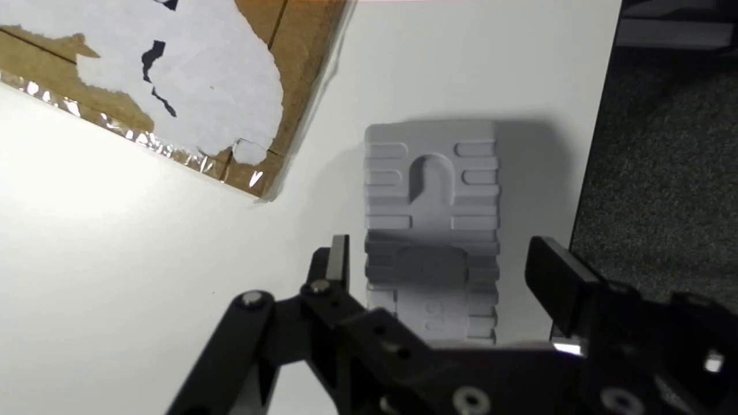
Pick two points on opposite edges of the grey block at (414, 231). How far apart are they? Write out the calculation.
Actual span ≈ 5.0 cm
Edge pixels: (366, 231), (497, 231)
Apparent span = 497 - 366 = 131 px
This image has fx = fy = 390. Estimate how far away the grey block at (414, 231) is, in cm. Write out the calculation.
Depth = focal length * actual span / apparent span = 390 * 5.0 / 131 = 14.9 cm
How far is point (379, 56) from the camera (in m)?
0.195
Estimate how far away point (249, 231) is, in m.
0.221
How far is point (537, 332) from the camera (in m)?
0.219
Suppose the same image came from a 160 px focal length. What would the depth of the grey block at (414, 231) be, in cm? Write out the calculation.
Depth = focal length * actual span / apparent span = 160 * 5.0 / 131 = 6.1 cm
